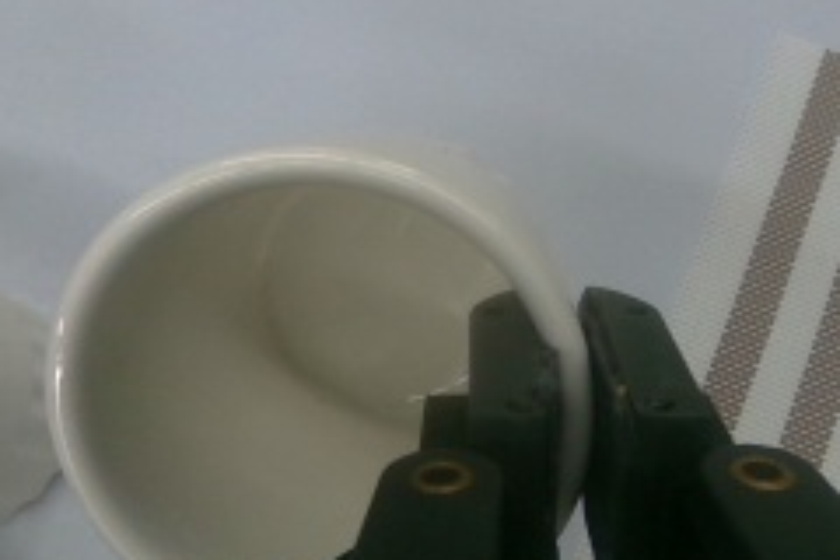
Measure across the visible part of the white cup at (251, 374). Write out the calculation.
Real size ≈ 6.9 cm
Edge pixels: (54, 421), (569, 300)
Size in the image = √((569 − 54)² + (421 − 300)²) = 529 px
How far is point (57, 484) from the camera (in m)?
0.199
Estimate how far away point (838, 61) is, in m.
0.222
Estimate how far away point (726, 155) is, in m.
0.216
